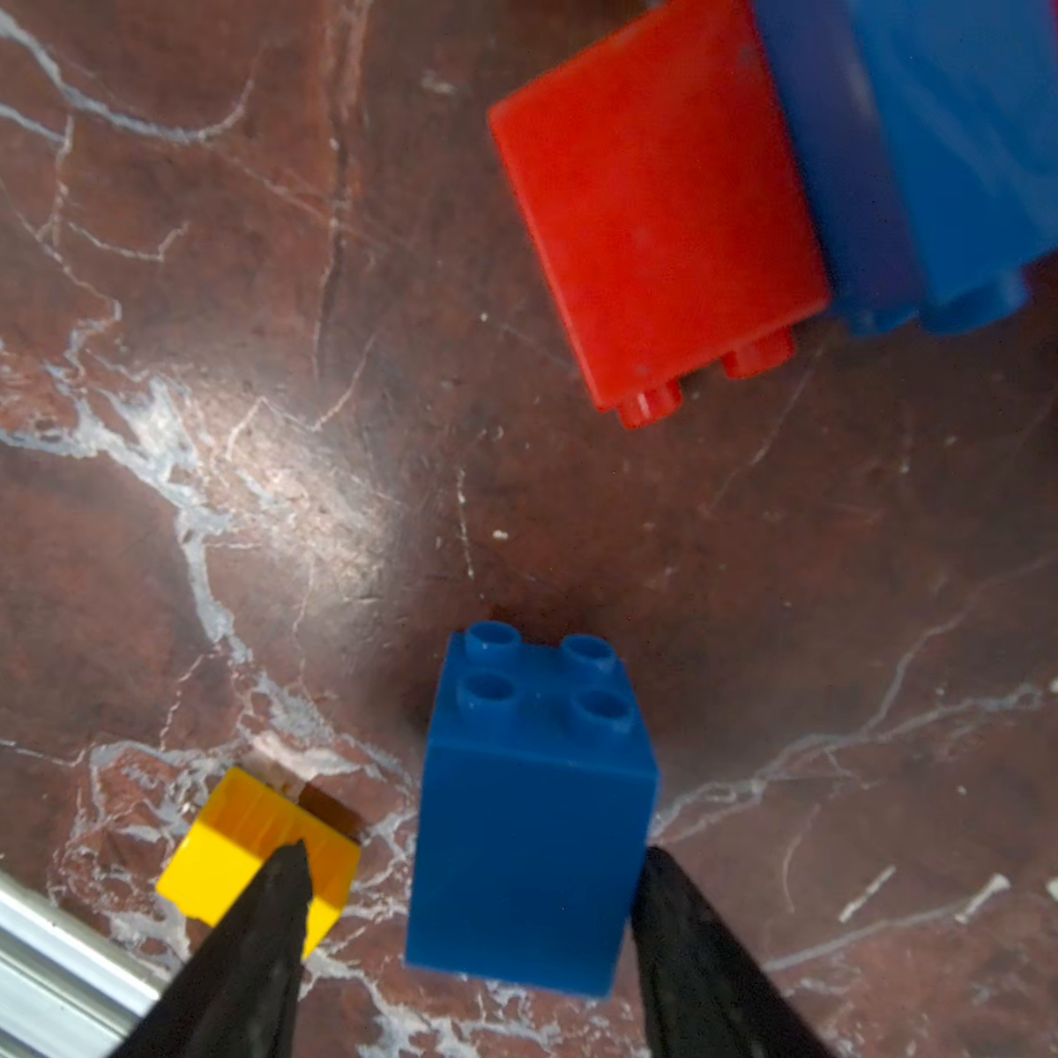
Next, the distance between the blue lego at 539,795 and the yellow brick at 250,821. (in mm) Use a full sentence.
The segment joining the blue lego at 539,795 and the yellow brick at 250,821 has a length of 63 mm.
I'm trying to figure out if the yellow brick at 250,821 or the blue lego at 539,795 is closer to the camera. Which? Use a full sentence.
Between the yellow brick at 250,821 and the blue lego at 539,795, the lens is nearest to the blue lego.
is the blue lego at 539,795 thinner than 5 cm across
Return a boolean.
True
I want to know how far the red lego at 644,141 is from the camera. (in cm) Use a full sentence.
The red lego at 644,141 lies at roughly 7.3 cm from the camera.
